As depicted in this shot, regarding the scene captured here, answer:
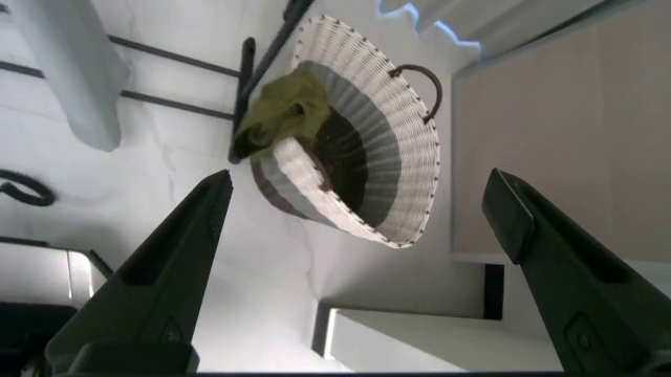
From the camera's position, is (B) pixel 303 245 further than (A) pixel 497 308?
No

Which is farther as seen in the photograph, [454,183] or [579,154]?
[454,183]

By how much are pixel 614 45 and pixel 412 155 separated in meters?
0.729

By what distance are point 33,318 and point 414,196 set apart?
788 millimetres

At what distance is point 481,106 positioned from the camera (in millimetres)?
1364

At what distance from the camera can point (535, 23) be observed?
1346mm

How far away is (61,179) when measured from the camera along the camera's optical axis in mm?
848

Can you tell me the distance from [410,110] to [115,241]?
82.2 cm

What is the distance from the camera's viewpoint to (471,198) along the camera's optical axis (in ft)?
4.437

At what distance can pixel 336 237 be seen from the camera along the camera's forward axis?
1178mm

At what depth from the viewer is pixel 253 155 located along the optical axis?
72.2 cm

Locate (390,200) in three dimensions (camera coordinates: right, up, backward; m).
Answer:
(0.156, -0.032, -0.916)

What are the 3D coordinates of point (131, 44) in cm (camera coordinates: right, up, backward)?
(-55.8, 40.2, -94.1)

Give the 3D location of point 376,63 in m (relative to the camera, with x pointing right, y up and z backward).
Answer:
(0.103, 0.289, -0.784)

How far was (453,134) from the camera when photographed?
1.469m

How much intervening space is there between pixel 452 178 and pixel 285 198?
822 mm

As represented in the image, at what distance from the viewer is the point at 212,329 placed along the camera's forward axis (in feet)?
3.160

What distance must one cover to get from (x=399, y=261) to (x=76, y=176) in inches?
41.29

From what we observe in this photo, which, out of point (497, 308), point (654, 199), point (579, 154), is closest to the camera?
point (654, 199)

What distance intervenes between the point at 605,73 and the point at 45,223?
62.38 inches

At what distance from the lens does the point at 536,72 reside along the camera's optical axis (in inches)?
46.62

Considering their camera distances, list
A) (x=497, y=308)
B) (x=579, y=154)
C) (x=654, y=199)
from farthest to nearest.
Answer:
1. (x=497, y=308)
2. (x=579, y=154)
3. (x=654, y=199)
